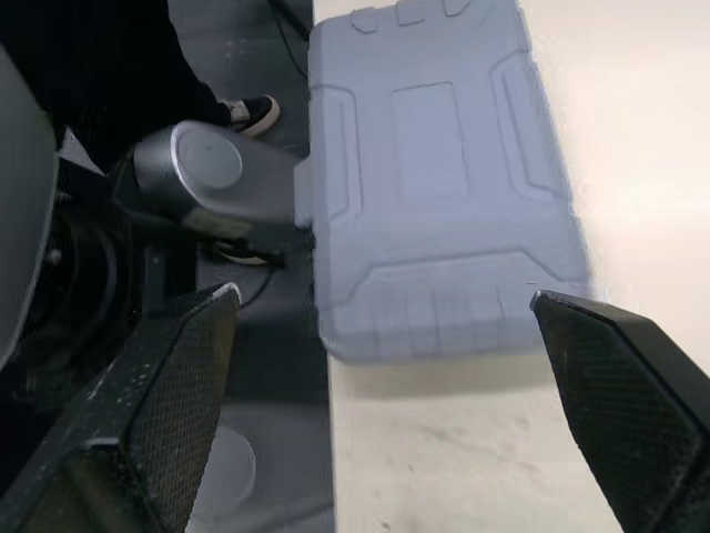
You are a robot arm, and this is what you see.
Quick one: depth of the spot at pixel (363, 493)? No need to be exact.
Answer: Roughly 20cm.
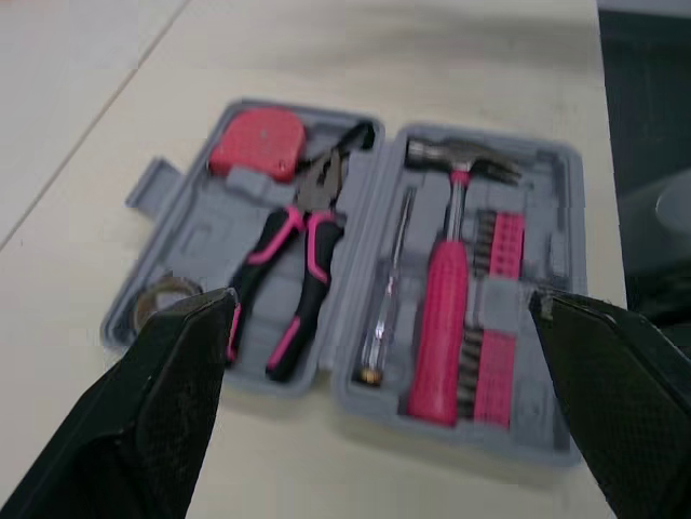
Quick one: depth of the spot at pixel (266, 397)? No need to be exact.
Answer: Roughly 22cm.
